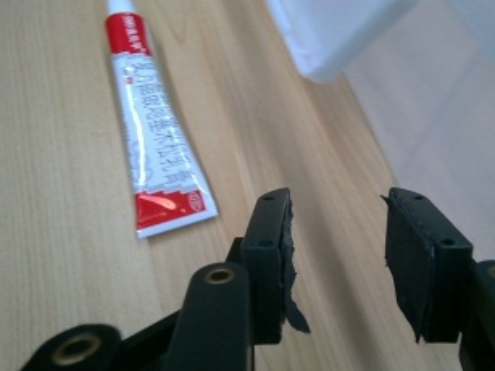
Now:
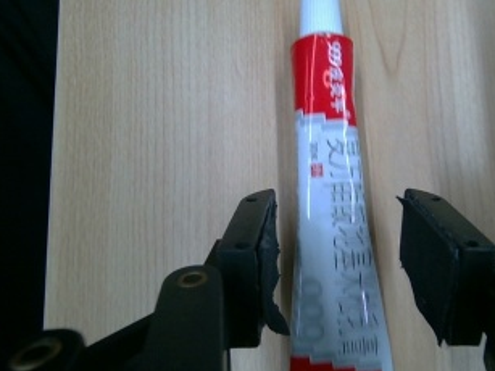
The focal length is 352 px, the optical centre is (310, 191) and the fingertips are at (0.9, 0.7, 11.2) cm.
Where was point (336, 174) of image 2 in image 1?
[141, 80]
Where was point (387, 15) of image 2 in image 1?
[172, 12]
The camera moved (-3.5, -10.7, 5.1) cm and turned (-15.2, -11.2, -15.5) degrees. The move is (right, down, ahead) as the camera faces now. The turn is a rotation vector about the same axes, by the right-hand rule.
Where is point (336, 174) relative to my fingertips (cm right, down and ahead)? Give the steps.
Match in image 1: (141, 80)
Lens distortion: small
Without the rotation = (141, 80) rotated by (15.2, 11.2, 15.5) degrees = (252, -59)
Disparity in y = -59 − 174 = -233 px
Pixels from centre = -59 − 191 = -250 px
Depth = (focal length × move down − pixels from centre × move ahead) ÷ disparity = (352 × (-10.7) − (-250) × 5.1) ÷ (-233) = (-3766.4 − (-1275)) ÷ (-233) = -2491.4 ÷ (-233) = 10.7 cm
Right of the camera = (x − centre x) × depth ÷ focal length = (336 − 310) × 10.7 ÷ 352 = 0.8 cm
Down from the camera = (y − centre y) × depth ÷ focal length = (174 − 191) × 10.7 ÷ 352 = -0.5 cm
Offset = (right, down, depth) − fingertips = (0.8, -0.5, 10.7) − (0.9, 0.7, 11.2) = (-0.1, -1.2, -0.5) cm
Would the fingertips close on that exact spot? maybe
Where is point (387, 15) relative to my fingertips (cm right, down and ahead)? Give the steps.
Match in image 1: (172, 12)
Lens distortion: small
Without the rotation = (172, 12) rotated by (15.2, 11.2, 15.5) degrees = (300, -142)
Disparity in y = -142 − 15 = -157 px
Pixels from centre = -142 − 191 = -333 px
Depth = (focal length × move down − pixels from centre × move ahead) ÷ disparity = (352 × (-10.7) − (-333) × 5.1) ÷ (-157) = (-3766.4 − (-1698.3)) ÷ (-157) = -2068.1 ÷ (-157) = 13.2 cm
Right of the camera = (x − centre x) × depth ÷ focal length = (387 − 310) × 13.2 ÷ 352 = 2.9 cm
Down from the camera = (y − centre y) × depth ÷ focal length = (15 − 191) × 13.2 ÷ 352 = -6.6 cm
Offset = (right, down, depth) − fingertips = (2.9, -6.6, 13.2) − (0.9, 0.7, 11.2) = (2.0, -7.3, 2.0) cm
Would the fingertips close on that exact spot? no
